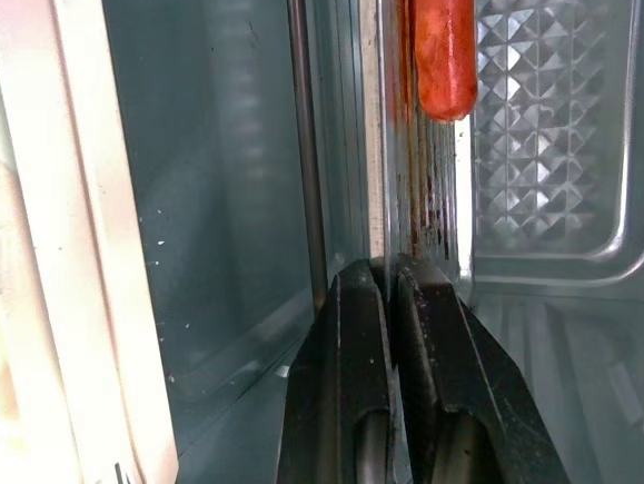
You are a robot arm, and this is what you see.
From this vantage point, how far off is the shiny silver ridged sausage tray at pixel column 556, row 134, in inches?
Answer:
It's about 10.9 in away.
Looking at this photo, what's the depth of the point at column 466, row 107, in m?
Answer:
0.088 m.
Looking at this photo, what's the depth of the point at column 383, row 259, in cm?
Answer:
The depth is 8.3 cm.
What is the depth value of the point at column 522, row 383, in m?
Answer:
Approximately 0.061 m.
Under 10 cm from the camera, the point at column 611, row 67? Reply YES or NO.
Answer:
NO
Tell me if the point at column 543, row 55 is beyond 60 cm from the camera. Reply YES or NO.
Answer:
NO
